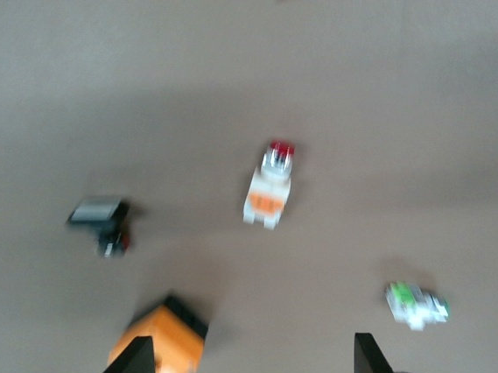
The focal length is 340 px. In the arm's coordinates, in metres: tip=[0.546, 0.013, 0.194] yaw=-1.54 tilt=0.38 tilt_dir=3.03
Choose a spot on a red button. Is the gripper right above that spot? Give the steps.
Red button: pixel (283, 149)
Spot straight below the gripper: (276, 197)
Error right in the picture ~ 0.006 m
Error up in the picture ~ 0.043 m
Picture right, in the arm's axes = (cos(yaw), sin(yaw)) = (cos(-1.54), sin(-1.54)) = (0.031, -1.000)
Picture up, in the arm's axes = (-sin(yaw), cos(yaw)) = (1.000, 0.031)
Move = error right * picture right + error up * picture up = 0.006 * (0.031, -1.000) + 0.043 * (1.000, 0.031) = (0.043, -0.005) m
Goal = tip + move = (0.546, 0.013) + (0.043, -0.005) = (0.589, 0.008) m
Length of the move = sqrt(0.043**2 + (-0.005)**2) = 0.043 m
Lined up (within 0.02 m)? 0.043 >= 0.02, so no
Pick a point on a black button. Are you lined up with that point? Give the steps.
Black button: pixel (101, 222)
Spot straight below the gripper: (276, 197)
Error right in the picture ~ -0.171 m
Error up in the picture ~ -0.024 m
Picture right, in the arm's axes = (cos(yaw), sin(yaw)) = (cos(-1.54), sin(-1.54)) = (0.031, -1.000)
Picture up, in the arm's axes = (-sin(yaw), cos(yaw)) = (1.000, 0.031)
Move = error right * picture right + error up * picture up = -0.171 * (0.031, -1.000) + (-0.024) * (1.000, 0.031) = (-0.029, 0.170) m
Goal = tip + move = (0.546, 0.013) + (-0.029, 0.170) = (0.517, 0.183) m
Length of the move = sqrt((-0.029)**2 + 0.170**2) = 0.172 m
Lined up (within 0.02 m)? 0.172 >= 0.02, so no
